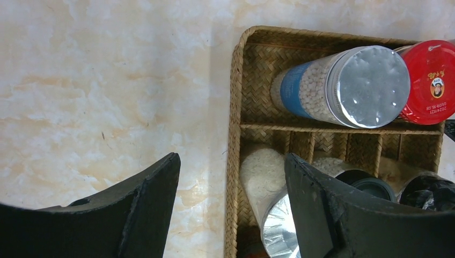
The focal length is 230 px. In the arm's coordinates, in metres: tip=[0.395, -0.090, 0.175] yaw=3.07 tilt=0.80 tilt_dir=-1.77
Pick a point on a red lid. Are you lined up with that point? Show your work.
Red lid: at (428, 57)
Spot straight below the gripper: (214, 134)
Offset right in the picture ≈ 0.155 m
Offset up in the picture ≈ 0.072 m
Picture right, in the arm's axes = (cos(yaw), sin(yaw)) = (cos(3.07), sin(3.07)) = (-0.997, 0.072)
Picture up, in the arm's axes = (-sin(yaw), cos(yaw)) = (-0.072, -0.997)
Move = offset right × picture right + offset up × picture up = 0.155 × (-0.997, 0.072) + 0.072 × (-0.072, -0.997) = (-0.160, -0.061) m
Goal = tip + move = (0.395, -0.090) + (-0.160, -0.061) = (0.235, -0.151) m
Length of the move = √((-0.160)² + (-0.061)²) = 0.171 m
Lined up (within 0.02 m)? 0.171 ≥ 0.02, so no
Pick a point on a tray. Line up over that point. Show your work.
Tray: at (273, 48)
Spot straight below the gripper: (214, 134)
Offset right in the picture ≈ 0.075 m
Offset up in the picture ≈ 0.111 m
Picture right, in the arm's axes = (cos(yaw), sin(yaw)) = (cos(3.07), sin(3.07)) = (-0.997, 0.072)
Picture up, in the arm's axes = (-sin(yaw), cos(yaw)) = (-0.072, -0.997)
Move = offset right × picture right + offset up × picture up = 0.075 × (-0.997, 0.072) + 0.111 × (-0.072, -0.997) = (-0.083, -0.105) m
Goal = tip + move = (0.395, -0.090) + (-0.083, -0.105) = (0.312, -0.195) m
Length of the move = √((-0.083)² + (-0.105)²) = 0.134 m
Lined up before moving (within 0.02 m)? 0.134 ≥ 0.02, so no
